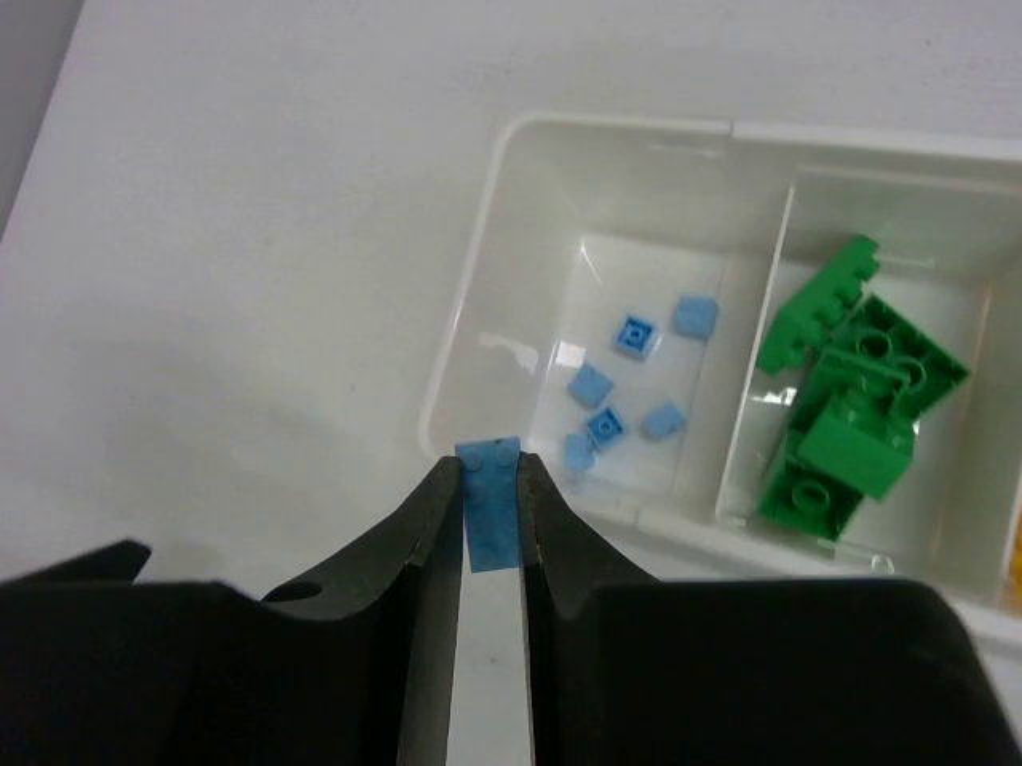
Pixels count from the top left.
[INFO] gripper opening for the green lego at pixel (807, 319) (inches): 0.8
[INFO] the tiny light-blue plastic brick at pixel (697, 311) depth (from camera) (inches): 11.4
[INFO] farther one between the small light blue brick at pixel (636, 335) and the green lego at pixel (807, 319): small light blue brick
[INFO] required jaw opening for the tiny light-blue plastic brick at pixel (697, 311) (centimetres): 1.8
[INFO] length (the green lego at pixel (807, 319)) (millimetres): 70
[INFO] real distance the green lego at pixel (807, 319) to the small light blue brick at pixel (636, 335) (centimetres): 8.8
